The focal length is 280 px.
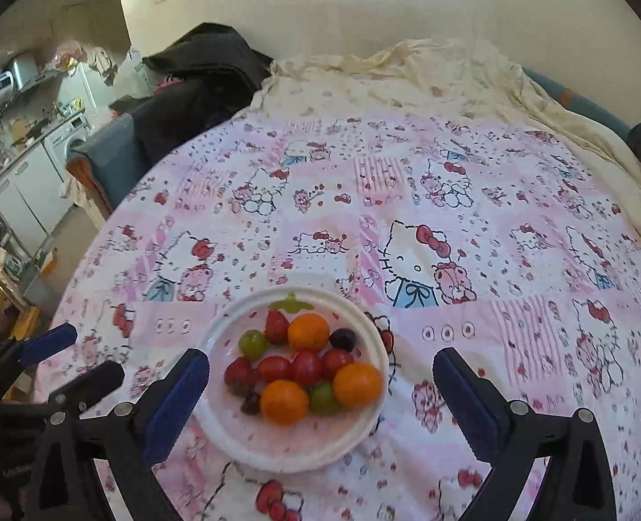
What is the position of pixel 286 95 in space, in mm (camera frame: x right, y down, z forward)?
(-128, -636, 913)

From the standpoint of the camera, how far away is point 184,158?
48.7cm

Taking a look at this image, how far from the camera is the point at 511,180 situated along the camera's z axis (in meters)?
0.423

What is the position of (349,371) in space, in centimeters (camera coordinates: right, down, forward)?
(2.5, 9.5, 22.0)

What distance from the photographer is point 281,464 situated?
184 millimetres

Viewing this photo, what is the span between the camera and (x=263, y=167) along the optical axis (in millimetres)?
517

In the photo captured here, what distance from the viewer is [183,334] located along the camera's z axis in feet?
0.936

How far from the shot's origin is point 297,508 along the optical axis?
16.7cm

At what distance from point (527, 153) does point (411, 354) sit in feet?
2.011

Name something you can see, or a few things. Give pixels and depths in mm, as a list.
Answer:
- white plate (287, 449): 207 mm
- cream sheet (421, 79): 915 mm

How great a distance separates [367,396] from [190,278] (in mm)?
260

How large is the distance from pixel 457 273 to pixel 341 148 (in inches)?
14.52

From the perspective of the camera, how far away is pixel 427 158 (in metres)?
0.471

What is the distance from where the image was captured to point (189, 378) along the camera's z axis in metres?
0.089

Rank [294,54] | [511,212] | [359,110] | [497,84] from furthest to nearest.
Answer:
1. [294,54]
2. [497,84]
3. [359,110]
4. [511,212]

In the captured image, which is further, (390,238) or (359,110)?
(359,110)

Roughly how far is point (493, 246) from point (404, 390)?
0.229 meters
